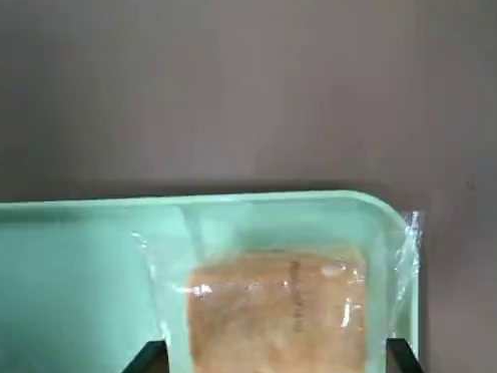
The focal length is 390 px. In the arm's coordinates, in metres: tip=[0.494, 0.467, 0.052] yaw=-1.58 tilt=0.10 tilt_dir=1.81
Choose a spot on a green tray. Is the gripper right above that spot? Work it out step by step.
Green tray: pixel (67, 311)
Going straight down, the gripper lands at: (288, 318)
Offset right in the picture ~ -0.128 m
Offset up in the picture ~ -0.011 m
Picture right, in the arm's axes = (cos(yaw), sin(yaw)) = (cos(-1.58), sin(-1.58)) = (-0.009, -1.000)
Picture up, in the arm's axes = (-sin(yaw), cos(yaw)) = (1.000, -0.009)
Move = offset right * picture right + offset up * picture up = -0.128 * (-0.009, -1.000) + (-0.011) * (1.000, -0.009) = (-0.010, 0.128) m
Goal = tip + move = (0.494, 0.467) + (-0.010, 0.128) = (0.484, 0.595) m
Distance to move = sqrt((-0.010)**2 + 0.128**2) = 0.128 m
Lined up (within 0.02 m)? 0.128 >= 0.02, so no
